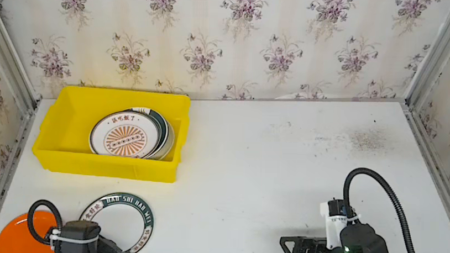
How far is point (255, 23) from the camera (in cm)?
111.5
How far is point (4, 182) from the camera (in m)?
1.10
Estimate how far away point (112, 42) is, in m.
1.15
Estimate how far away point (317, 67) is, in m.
1.22
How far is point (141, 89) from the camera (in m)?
1.23
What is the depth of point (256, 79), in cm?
123.9
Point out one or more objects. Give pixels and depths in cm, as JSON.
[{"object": "orange sunburst pattern plate", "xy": [127, 134], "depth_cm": 108.0}, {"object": "green red ringed plate", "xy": [164, 145], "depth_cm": 106.7}, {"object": "yellow plastic bin", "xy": [67, 125], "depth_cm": 116.7}]
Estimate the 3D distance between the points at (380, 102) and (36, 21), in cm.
104.7
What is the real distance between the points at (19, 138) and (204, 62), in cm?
59.4
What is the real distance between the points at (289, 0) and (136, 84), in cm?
50.7
